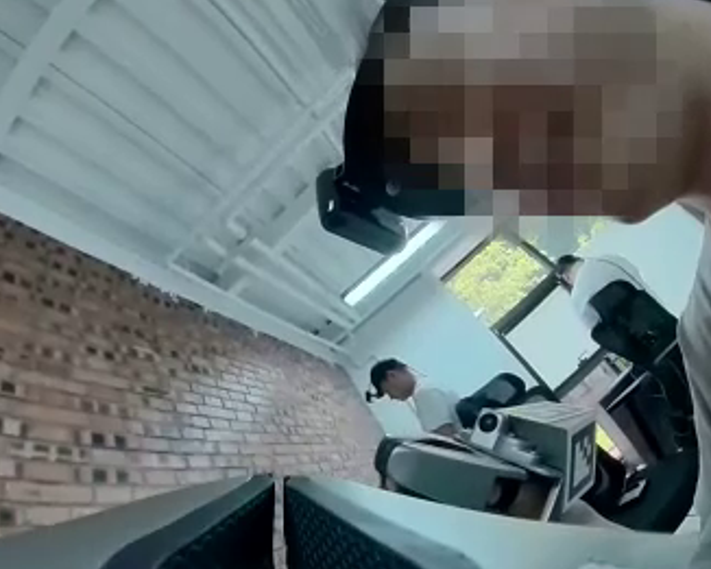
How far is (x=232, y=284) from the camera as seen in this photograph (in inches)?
84.21

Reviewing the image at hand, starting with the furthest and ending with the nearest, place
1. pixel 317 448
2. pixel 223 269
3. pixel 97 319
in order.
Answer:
pixel 223 269
pixel 317 448
pixel 97 319

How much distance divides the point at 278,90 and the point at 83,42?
1052mm

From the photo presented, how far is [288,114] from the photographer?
1.846m

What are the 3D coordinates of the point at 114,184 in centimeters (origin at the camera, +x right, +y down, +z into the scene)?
(-130.2, -58.8, 146.8)

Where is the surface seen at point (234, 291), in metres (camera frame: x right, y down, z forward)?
(-0.820, 0.042, 2.142)

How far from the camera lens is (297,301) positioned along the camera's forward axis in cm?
270.9

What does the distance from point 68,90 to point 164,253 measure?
1.095 meters

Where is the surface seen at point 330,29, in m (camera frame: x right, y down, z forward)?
(-0.069, -1.459, 1.645)

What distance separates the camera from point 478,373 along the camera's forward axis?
117.79 inches

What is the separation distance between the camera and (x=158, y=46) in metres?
1.199

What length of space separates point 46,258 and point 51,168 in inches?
24.86

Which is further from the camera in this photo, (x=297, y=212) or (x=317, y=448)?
(x=297, y=212)

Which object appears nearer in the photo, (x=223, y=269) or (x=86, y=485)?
(x=86, y=485)

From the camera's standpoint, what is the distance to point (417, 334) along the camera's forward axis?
10.753ft

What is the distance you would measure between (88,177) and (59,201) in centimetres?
22.2

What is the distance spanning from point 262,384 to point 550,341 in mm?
2754

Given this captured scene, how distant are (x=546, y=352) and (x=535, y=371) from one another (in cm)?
22.7

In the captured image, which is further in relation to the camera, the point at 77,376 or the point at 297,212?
the point at 297,212

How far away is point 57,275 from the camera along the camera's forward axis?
97.5 cm

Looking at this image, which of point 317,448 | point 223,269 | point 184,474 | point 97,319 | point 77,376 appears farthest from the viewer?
point 223,269

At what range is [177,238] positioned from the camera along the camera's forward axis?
75.33 inches

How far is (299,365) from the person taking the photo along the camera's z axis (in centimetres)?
243.7
